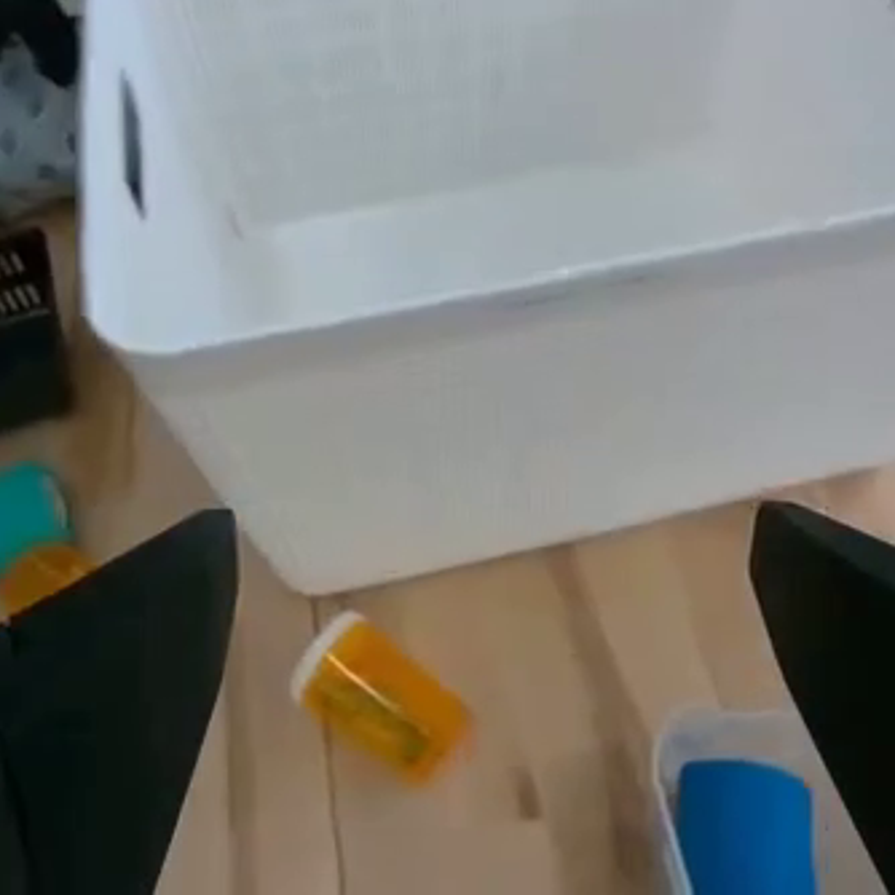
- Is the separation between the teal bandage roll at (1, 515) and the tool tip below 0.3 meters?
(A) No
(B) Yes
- A
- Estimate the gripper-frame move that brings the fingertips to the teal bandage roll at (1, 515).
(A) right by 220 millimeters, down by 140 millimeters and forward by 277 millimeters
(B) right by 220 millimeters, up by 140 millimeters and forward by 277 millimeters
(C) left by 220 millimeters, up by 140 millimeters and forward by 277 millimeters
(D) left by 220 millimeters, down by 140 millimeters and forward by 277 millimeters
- D
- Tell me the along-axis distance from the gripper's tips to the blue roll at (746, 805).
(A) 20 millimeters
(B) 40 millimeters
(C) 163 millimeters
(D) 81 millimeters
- C
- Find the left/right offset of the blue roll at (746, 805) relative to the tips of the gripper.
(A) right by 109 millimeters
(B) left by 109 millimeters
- A
